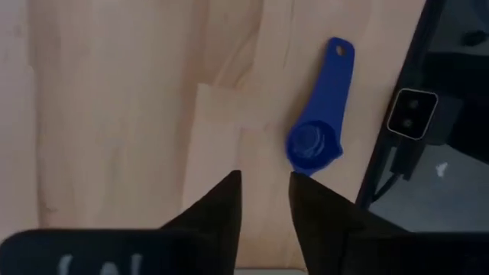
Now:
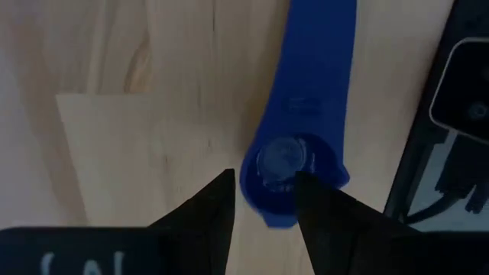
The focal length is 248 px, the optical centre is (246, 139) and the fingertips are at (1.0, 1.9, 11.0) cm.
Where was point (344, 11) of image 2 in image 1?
[348, 66]
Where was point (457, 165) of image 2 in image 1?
[401, 154]
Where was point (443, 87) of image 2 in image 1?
[394, 111]
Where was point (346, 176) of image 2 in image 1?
[341, 151]
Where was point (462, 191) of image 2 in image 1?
[402, 169]
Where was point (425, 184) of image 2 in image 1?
[385, 168]
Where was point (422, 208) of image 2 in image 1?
[382, 185]
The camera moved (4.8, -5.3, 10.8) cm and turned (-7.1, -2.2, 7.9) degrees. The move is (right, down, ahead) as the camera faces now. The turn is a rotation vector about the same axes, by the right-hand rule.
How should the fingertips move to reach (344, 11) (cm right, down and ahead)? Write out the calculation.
Same point in image 1: (348, 66)
Lens distortion: small
With the camera's turn undone = (348, 66) rotated by (7.1, 2.2, -7.9) degrees = (351, 14)
Shift in x = 351 - 344 = 7 px, too small to triangulate
Estimated depth ≈ 10.8 cm
Right of the camera = (x - centre x) × depth / focal length = (344 - 246) × 10.8 / 248 = 4.3 cm
Down from the camera = (y - centre y) × depth / focal length = (11 - 139) × 10.8 / 248 = -5.6 cm
Offset = (right, down, depth) - fingertips = (4.3, -5.6, 10.8) - (1.0, 1.9, 11.0) = (3.3, -7.5, -0.2) cm
Would the fingertips close on that exact spot? no
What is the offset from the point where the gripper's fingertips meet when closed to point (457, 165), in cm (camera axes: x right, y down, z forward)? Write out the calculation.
Same point in image 1: (401, 154)
Lens distortion: small
With the camera's turn undone = (401, 154) rotated by (7.1, 2.2, -7.9) degrees = (414, 100)
Shift in y = 100 - 165 = -65 px
Pixels from centre = 100 - 139 = -39 px
Depth = (focal length × move down - pixels from centre × move ahead) / shift = (248 × (-5.3) - (-39) × 10.8) / (-65) = (-1314.4 - (-421.2)) / (-65) = -893.2 / (-65) = 13.7 cm
Right of the camera = (x - centre x) × depth / focal length = (457 - 246) × 13.7 / 248 = 11.7 cm
Down from the camera = (y - centre y) × depth / focal length = (165 - 139) × 13.7 / 248 = 1.4 cm
Offset = (right, down, depth) - fingertips = (11.7, 1.4, 13.7) - (1.0, 1.9, 11.0) = (10.7, -0.5, 2.7) cm
Would the fingertips close on that exact spot? no
